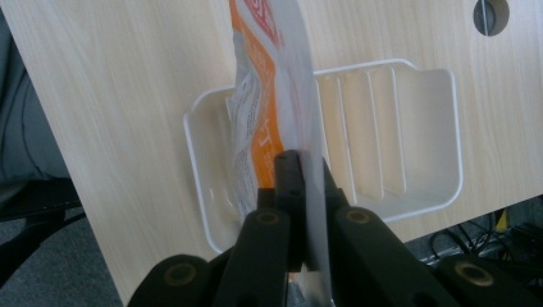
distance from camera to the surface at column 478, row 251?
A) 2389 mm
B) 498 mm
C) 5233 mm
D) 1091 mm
D
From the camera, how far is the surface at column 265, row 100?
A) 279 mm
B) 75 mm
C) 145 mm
C
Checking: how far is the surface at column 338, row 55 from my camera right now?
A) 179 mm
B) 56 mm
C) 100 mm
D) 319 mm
D
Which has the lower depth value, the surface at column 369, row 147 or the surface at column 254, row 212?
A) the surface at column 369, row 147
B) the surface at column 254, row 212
B
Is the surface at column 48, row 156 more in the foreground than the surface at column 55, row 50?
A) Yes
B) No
B
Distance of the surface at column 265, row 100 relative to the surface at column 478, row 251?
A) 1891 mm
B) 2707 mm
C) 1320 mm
C
